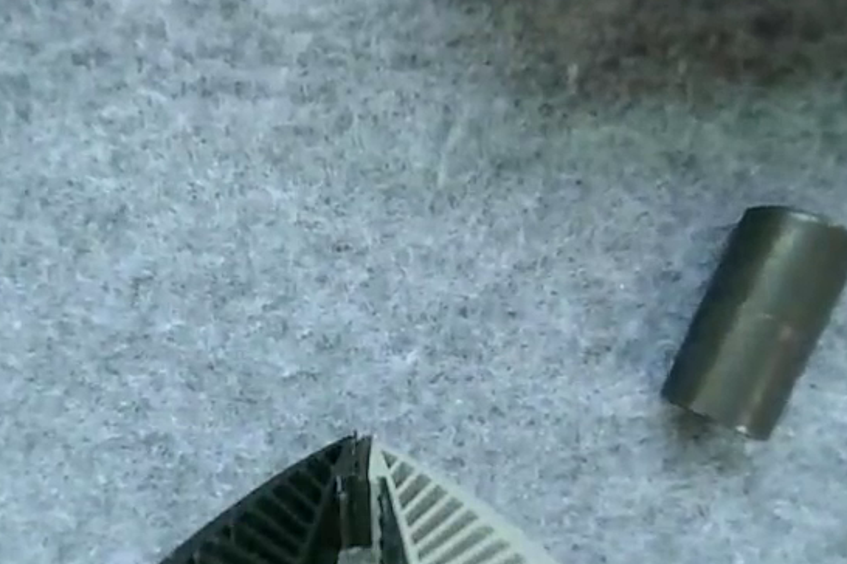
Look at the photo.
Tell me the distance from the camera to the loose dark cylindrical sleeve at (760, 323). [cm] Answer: 10.2 cm
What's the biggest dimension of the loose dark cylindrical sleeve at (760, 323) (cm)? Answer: 3.2 cm
